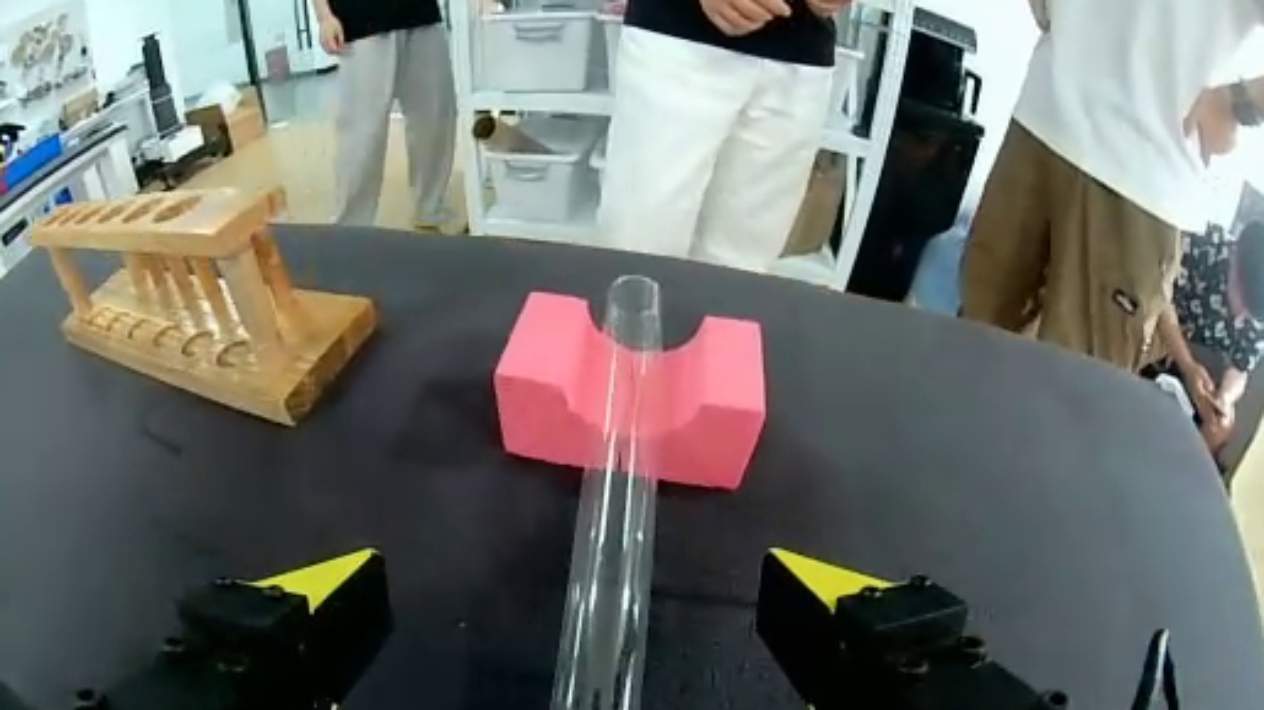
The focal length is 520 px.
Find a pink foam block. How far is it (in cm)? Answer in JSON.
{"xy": [698, 406], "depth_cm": 14.5}
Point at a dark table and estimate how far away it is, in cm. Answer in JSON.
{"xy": [1012, 468], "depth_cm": 16.9}
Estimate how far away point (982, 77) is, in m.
1.153
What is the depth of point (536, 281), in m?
0.252
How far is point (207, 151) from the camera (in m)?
2.652
